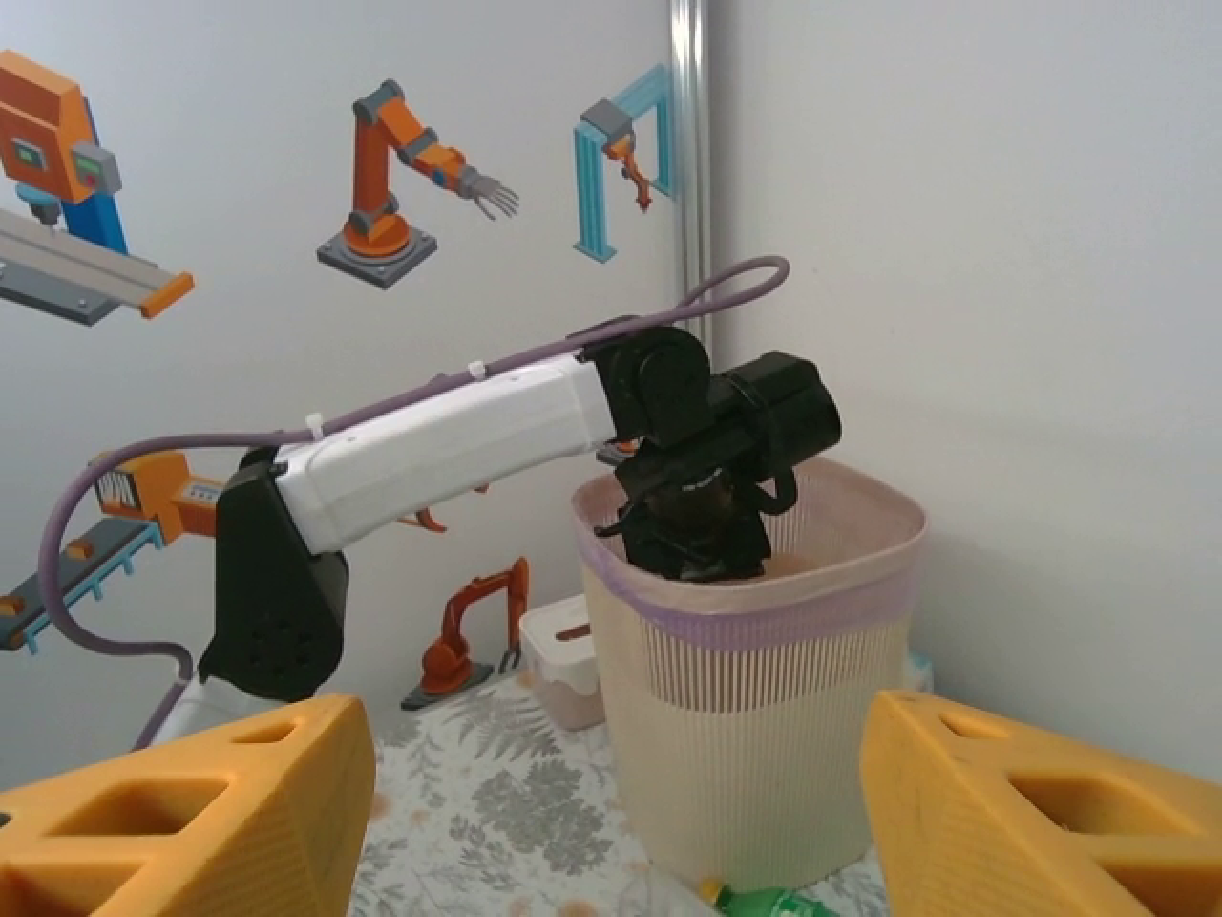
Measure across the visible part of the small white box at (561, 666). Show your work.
True size ≈ 14.3 cm
Edge pixels: (551, 605), (573, 730)
Apparent size = √((573 - 551)² + (730 - 605)²) = 127 px
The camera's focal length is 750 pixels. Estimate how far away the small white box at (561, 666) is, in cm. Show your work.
Depth = focal length × true size / apparent size = 750 × 14.3 / 127 = 84.4 cm
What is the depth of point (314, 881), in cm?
7.8
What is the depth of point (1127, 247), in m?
0.615
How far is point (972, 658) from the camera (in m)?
0.829
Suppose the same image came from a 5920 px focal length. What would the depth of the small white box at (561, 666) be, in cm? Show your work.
Depth = focal length × true size / apparent size = 5920 × 14.3 / 127 = 666.6 cm
